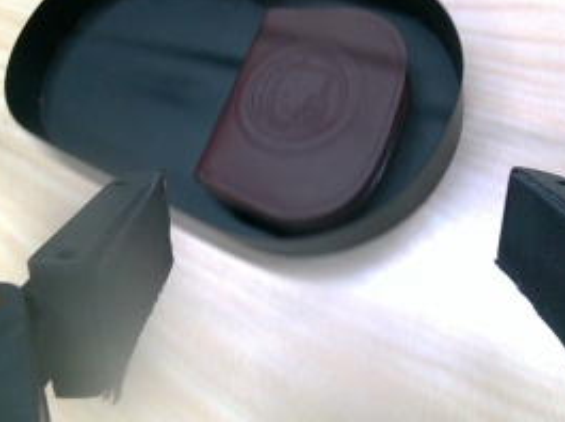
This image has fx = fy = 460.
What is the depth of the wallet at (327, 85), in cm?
21.8
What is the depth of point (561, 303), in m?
0.08
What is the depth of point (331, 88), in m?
0.21
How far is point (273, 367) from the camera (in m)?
0.20
